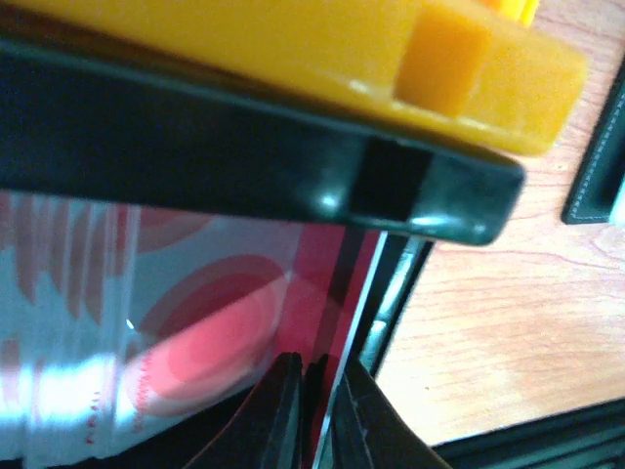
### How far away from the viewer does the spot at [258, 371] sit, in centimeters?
about 12cm

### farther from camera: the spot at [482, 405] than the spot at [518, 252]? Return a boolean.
true

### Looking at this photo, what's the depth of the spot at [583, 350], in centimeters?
about 23cm

